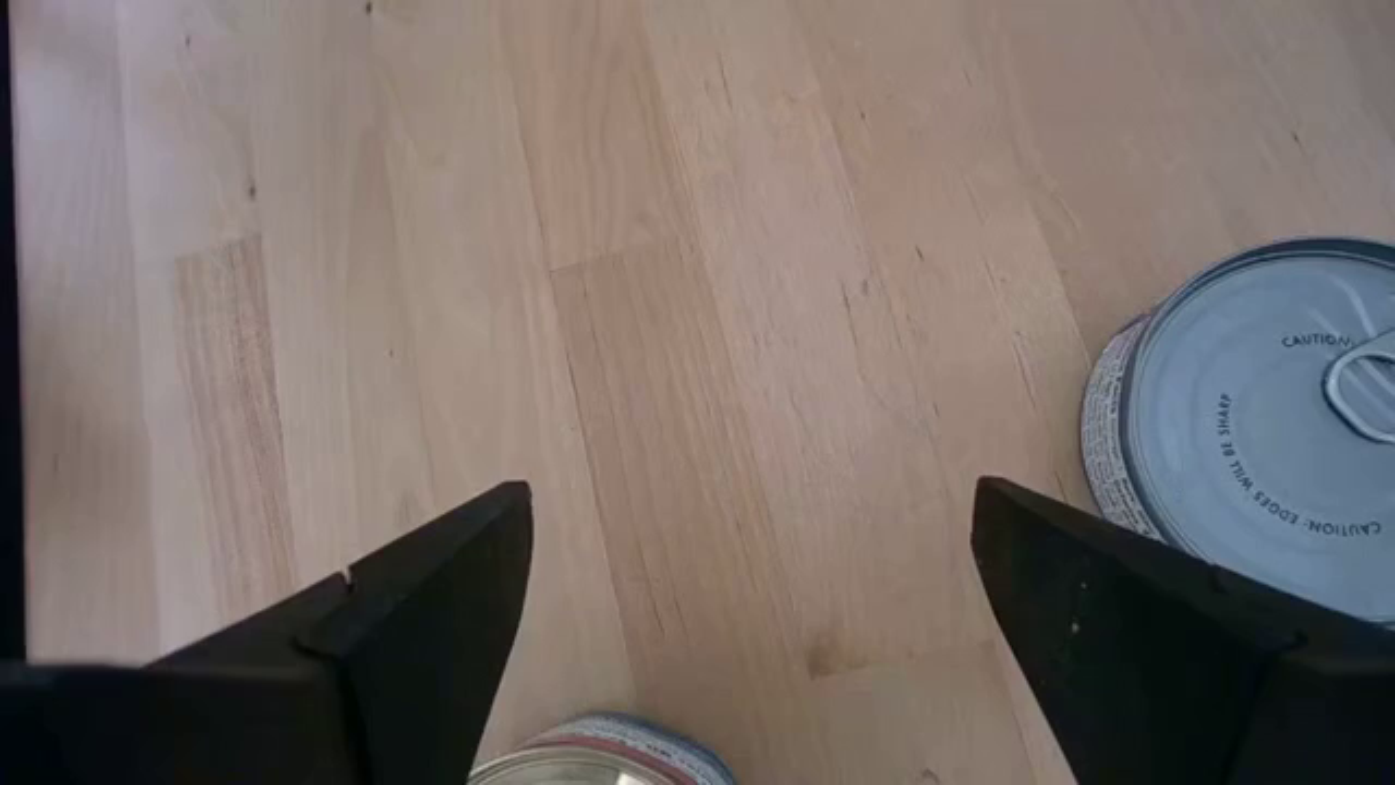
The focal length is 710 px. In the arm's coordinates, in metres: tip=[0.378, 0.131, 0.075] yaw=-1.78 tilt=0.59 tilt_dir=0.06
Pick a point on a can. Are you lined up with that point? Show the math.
Can: pixel (1236, 413)
Where the gripper would land: (784, 524)
Gap right in the picture ~ 0.101 m
Gap up in the picture ~ 0.024 m
Picture right, in the arm's axes = (cos(yaw), sin(yaw)) = (cos(-1.78), sin(-1.78)) = (-0.208, -0.978)
Picture up, in the arm's axes = (-sin(yaw), cos(yaw)) = (0.978, -0.208)
Move = gap right * picture right + gap up * picture up = 0.101 * (-0.208, -0.978) + 0.024 * (0.978, -0.208) = (0.002, -0.104) m
New position = tip + move = (0.378, 0.131) + (0.002, -0.104) = (0.380, 0.027) m
Distance to move = sqrt(0.002**2 + (-0.104)**2) = 0.104 m
Lined up (within 0.02 m)? 0.104 >= 0.02, so no
